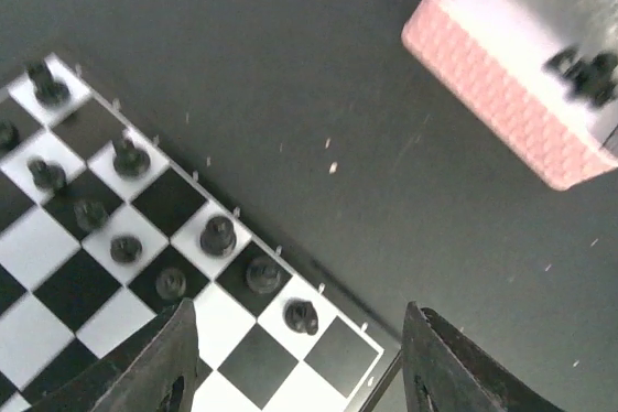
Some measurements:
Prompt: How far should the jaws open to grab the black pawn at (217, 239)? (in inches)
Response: 0.7 inches

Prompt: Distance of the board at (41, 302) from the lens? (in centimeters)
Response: 21.2 centimeters

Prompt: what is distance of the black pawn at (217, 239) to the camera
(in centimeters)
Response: 22.4 centimeters

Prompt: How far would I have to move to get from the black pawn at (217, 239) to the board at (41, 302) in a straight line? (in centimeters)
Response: 9.1 centimeters

